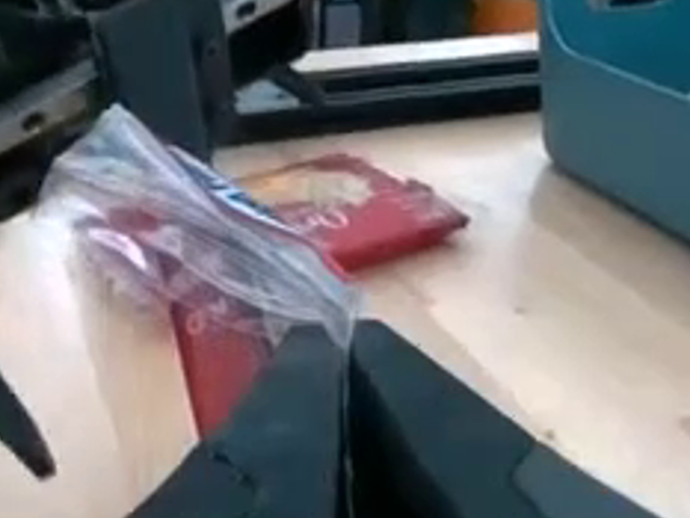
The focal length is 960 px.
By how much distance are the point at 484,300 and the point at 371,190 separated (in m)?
0.090

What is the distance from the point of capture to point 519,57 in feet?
2.248

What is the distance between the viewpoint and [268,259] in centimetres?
12.5

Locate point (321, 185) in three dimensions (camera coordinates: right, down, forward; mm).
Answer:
(-13, -37, 481)

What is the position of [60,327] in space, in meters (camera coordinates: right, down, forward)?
(-0.116, 0.028, 0.381)

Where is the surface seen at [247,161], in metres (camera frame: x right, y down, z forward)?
(-0.057, -0.056, 0.548)

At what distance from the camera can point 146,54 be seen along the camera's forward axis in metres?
0.202

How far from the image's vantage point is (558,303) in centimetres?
41.9

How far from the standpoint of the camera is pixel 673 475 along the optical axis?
324mm

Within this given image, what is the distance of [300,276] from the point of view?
122 mm

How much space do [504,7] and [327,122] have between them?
251.4 centimetres

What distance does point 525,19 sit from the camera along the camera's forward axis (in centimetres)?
295.3

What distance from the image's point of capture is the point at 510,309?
0.415m

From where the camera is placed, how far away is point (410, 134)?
1.965ft

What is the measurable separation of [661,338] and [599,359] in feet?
0.108
